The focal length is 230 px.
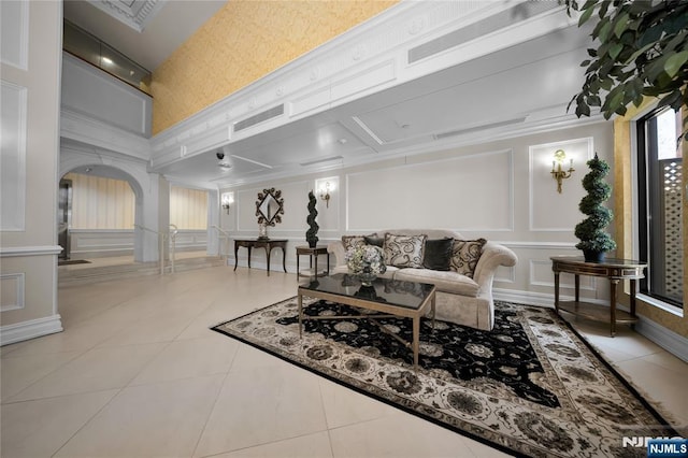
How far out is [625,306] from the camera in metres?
2.55

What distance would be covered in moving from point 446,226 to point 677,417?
275 cm

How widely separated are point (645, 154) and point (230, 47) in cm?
557

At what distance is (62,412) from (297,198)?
180 inches

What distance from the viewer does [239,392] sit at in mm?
1396

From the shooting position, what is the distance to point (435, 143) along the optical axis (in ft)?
12.3

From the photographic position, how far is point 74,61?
412 cm

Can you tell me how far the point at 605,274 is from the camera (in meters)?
2.15

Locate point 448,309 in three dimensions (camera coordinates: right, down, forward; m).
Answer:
(1.14, 0.87, 2.47)

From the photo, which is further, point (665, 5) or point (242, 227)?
point (242, 227)

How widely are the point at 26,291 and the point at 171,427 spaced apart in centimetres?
236

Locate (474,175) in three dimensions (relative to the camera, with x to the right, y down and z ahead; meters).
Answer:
(2.04, -0.83, 3.53)

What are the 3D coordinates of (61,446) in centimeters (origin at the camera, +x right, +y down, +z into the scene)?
(-129, 100, 104)

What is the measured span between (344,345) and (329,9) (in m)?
3.55

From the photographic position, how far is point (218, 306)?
9.70 feet

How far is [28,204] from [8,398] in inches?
69.8

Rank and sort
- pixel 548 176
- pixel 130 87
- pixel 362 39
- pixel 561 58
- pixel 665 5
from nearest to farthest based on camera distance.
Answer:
pixel 665 5 → pixel 561 58 → pixel 362 39 → pixel 548 176 → pixel 130 87

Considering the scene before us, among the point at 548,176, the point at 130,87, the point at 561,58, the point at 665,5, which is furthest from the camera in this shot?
the point at 130,87

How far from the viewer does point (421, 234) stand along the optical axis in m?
3.59

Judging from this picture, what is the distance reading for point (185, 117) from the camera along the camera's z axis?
170 inches

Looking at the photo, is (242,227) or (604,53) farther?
(242,227)

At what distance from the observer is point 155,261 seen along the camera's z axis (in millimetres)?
5629

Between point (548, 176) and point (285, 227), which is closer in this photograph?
point (548, 176)
